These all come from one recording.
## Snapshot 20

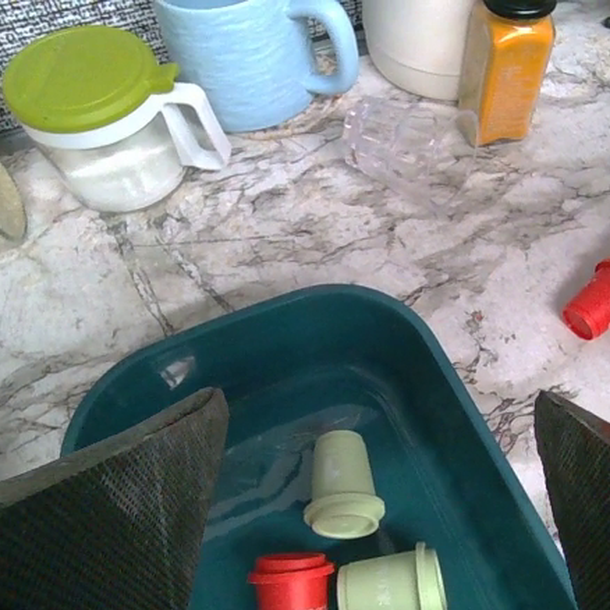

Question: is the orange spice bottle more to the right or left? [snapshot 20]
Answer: right

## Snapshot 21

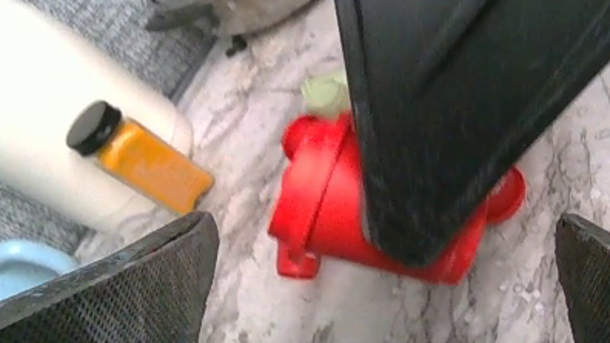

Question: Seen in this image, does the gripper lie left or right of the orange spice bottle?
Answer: right

